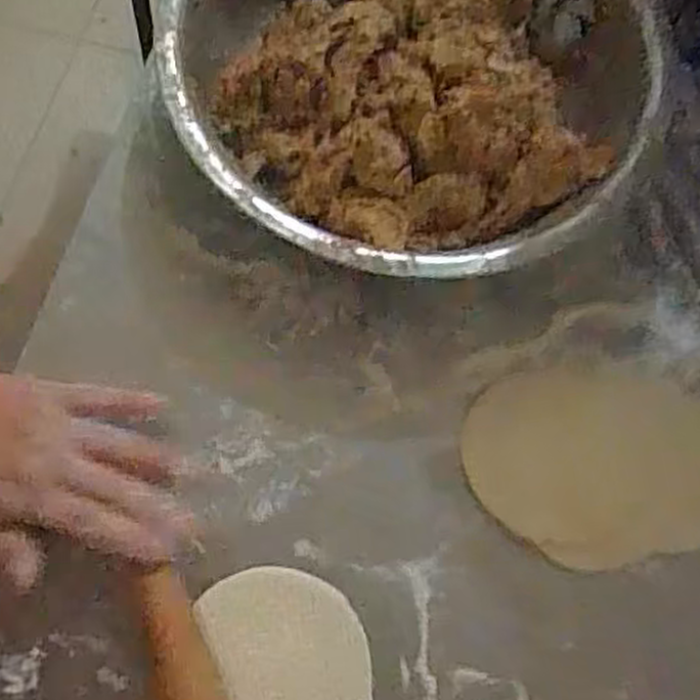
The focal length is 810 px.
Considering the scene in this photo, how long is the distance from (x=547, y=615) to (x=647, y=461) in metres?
0.108

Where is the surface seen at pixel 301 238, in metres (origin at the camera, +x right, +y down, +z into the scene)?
(-0.027, -0.060, 0.430)

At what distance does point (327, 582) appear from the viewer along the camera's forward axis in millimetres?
452

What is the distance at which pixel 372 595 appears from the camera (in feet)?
1.496

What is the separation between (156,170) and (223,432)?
0.169 m

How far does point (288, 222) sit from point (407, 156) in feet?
0.289

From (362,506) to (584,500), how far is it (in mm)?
127

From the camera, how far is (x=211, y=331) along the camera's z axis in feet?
1.615

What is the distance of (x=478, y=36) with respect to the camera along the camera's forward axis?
0.493 metres

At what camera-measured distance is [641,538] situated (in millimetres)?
486

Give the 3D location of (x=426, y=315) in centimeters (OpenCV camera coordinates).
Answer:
(4.4, -2.2, 50.0)

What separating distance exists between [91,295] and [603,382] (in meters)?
0.315

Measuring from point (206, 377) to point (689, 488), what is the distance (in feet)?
0.939

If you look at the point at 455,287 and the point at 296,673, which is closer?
the point at 296,673

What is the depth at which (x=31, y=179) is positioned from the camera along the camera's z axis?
50.2 centimetres

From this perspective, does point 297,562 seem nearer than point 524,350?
Yes

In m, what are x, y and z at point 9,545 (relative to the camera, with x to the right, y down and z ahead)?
(-0.173, 0.099, 0.401)

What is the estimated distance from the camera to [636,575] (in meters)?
0.480

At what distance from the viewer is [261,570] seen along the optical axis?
446mm

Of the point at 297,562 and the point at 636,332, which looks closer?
the point at 297,562

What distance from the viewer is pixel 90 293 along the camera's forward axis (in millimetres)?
488
